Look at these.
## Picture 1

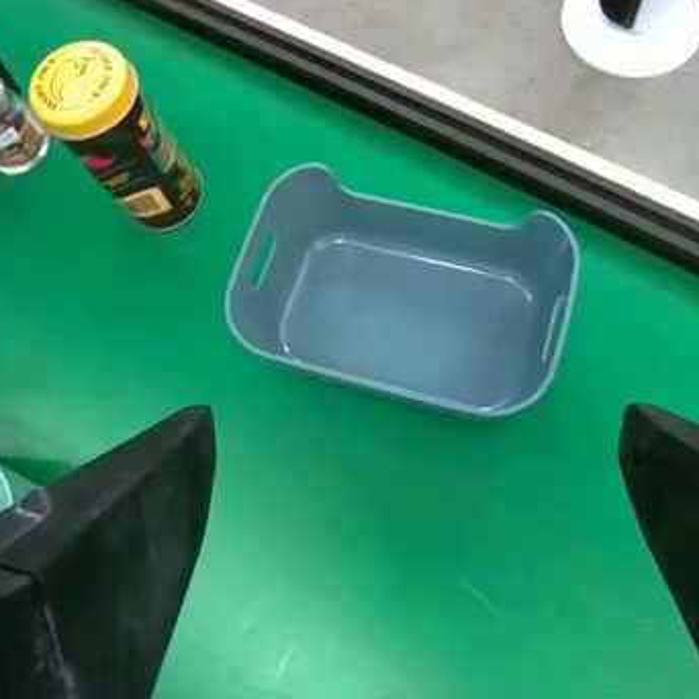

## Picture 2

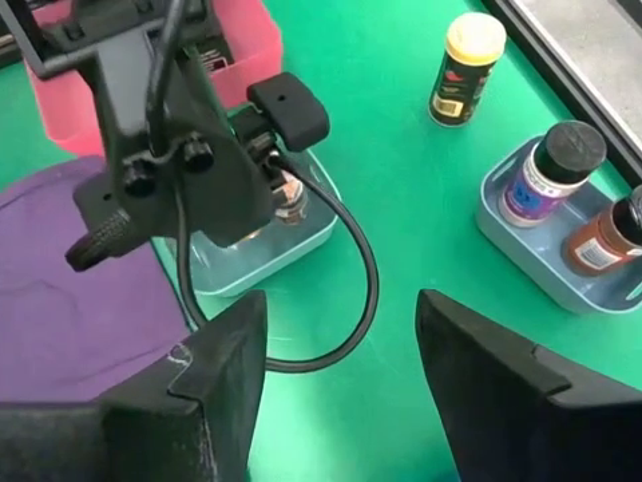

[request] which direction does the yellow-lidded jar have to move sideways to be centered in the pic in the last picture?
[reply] left
